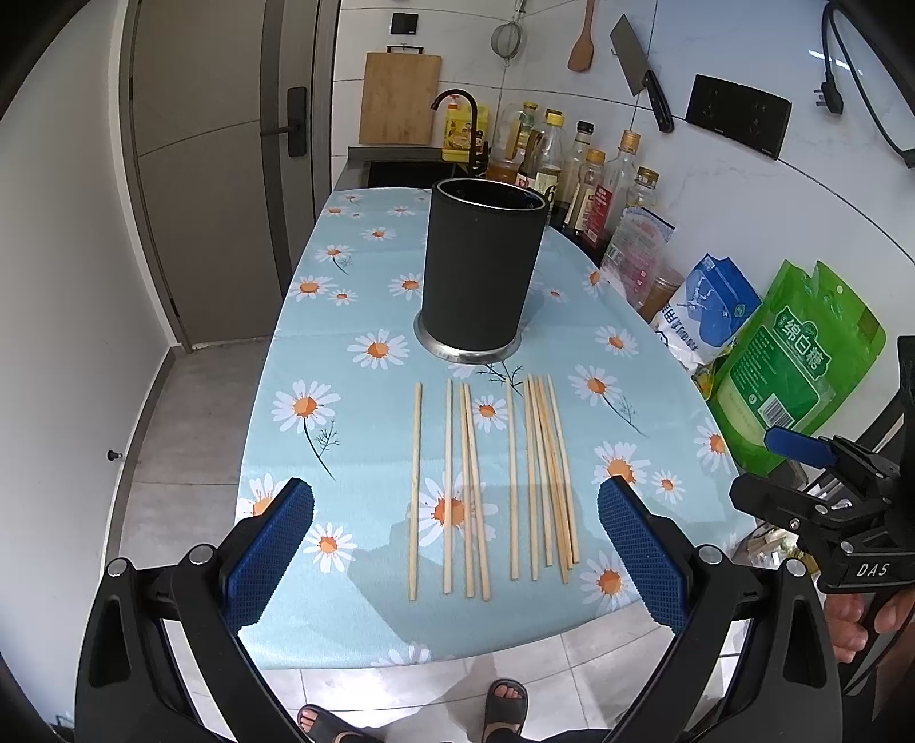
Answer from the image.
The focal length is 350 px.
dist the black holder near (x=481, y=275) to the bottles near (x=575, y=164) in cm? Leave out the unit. 47.4
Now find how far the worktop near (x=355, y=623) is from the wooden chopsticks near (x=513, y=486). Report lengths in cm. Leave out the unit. 15.8
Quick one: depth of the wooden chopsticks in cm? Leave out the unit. 26.8
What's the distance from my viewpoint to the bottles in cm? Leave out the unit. 56.7
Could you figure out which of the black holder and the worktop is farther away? black holder
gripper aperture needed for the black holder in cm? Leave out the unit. 10.2
